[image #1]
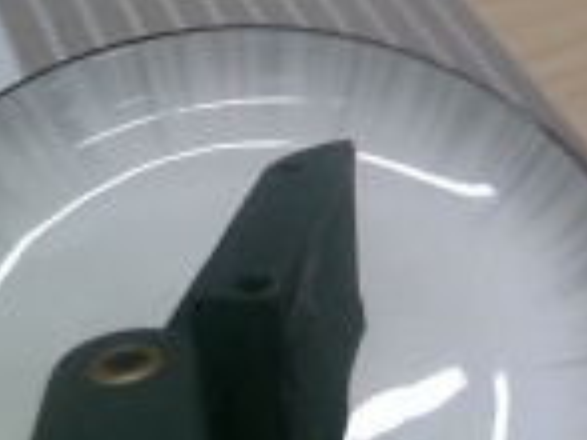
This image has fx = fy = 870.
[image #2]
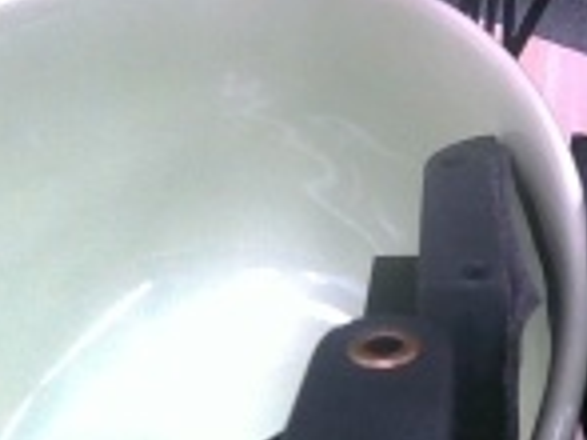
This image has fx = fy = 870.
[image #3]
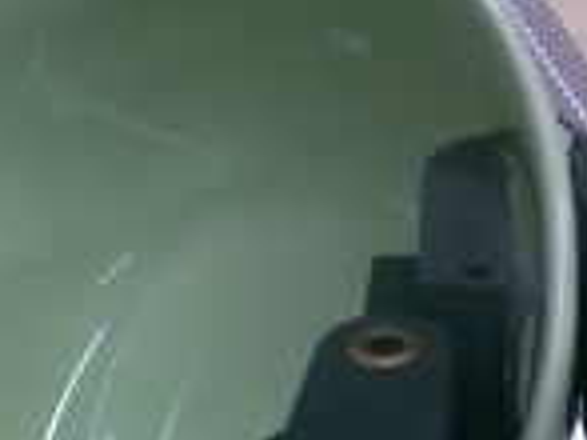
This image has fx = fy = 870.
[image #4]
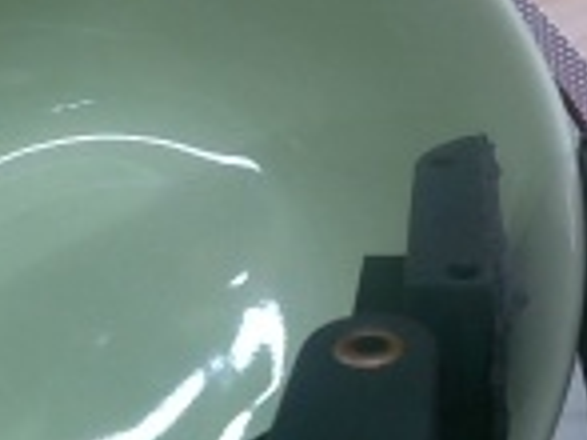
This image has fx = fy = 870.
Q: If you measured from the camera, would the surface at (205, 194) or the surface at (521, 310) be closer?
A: surface at (521, 310)
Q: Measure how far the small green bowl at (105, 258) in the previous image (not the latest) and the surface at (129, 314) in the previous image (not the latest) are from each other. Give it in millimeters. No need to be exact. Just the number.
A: 11
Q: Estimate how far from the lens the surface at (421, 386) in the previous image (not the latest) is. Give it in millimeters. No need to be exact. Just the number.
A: 66
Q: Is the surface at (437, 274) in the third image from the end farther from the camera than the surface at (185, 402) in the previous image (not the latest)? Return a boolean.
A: False
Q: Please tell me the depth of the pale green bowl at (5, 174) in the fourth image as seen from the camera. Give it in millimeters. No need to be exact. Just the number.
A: 159
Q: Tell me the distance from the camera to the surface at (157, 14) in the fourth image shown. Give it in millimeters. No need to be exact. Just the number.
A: 140
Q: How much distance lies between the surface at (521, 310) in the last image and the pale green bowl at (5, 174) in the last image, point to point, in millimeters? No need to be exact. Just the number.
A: 104
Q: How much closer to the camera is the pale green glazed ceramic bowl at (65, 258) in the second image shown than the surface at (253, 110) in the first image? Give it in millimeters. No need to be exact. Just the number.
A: 67
